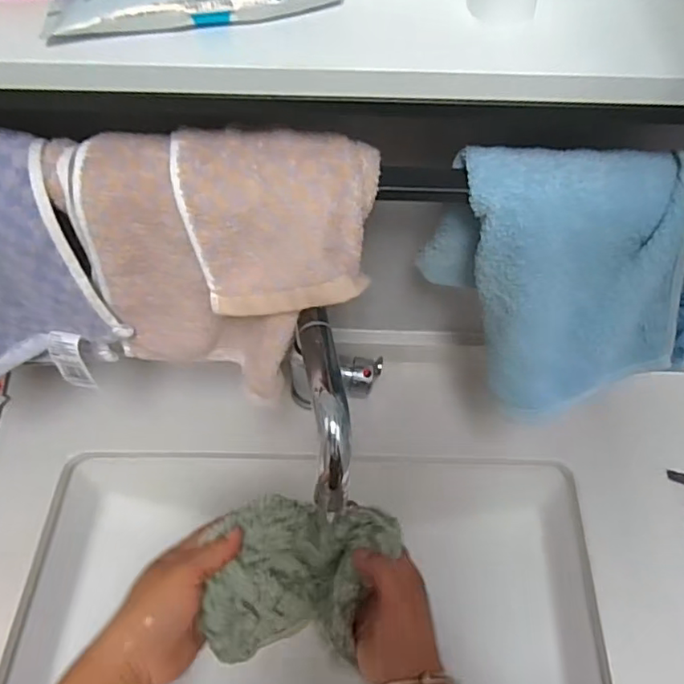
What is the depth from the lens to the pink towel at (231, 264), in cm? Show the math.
Edges: (41, 170), (379, 170)
Actual size across the line of sight: about 21.9 cm
Size in the image = 379 - 41 = 338 px
Focal length: about 580 px
Depth = focal length * actual size / size in the image = 580 * 21.9 / 338 = 37.6 cm
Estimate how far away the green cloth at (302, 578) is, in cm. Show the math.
Edges: (207, 537), (402, 537)
Actual size across the line of sight: about 15.3 cm
Size in the image = 402 - 207 = 195 px
Depth = focal length * actual size / size in the image = 580 * 15.3 / 195 = 45.5 cm
